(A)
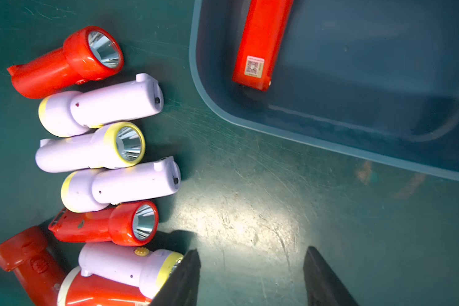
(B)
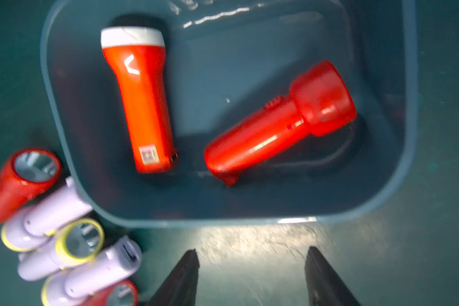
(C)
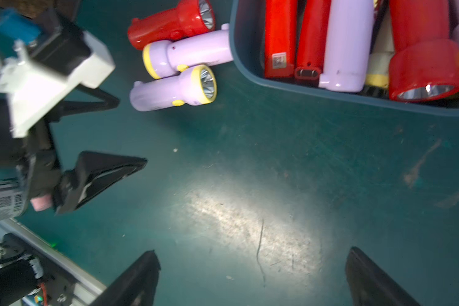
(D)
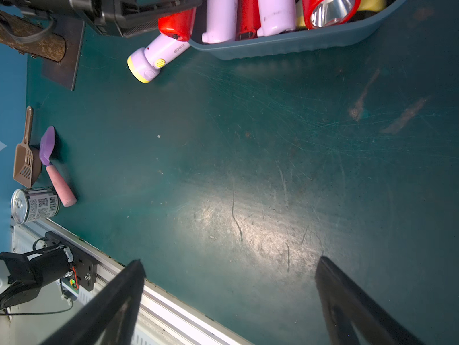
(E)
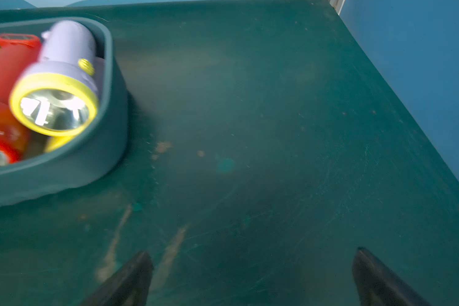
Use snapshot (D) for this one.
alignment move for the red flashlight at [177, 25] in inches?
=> left: 2.0, up: 4.8
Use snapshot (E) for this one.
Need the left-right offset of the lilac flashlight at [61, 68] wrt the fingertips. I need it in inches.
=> left: 5.4
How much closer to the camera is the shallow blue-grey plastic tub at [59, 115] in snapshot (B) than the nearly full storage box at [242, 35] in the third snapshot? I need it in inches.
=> 2.7
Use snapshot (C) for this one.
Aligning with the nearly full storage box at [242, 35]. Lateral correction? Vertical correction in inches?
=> left: 0.2, up: 3.6
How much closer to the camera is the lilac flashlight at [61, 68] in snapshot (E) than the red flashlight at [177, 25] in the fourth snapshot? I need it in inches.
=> 2.1
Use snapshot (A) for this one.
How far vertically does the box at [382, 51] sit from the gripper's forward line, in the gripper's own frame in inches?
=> up: 3.1
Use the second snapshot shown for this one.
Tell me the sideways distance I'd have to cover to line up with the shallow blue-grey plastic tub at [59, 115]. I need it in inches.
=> left: 5.6
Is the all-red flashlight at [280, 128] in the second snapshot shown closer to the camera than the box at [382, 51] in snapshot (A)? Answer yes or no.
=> Yes.
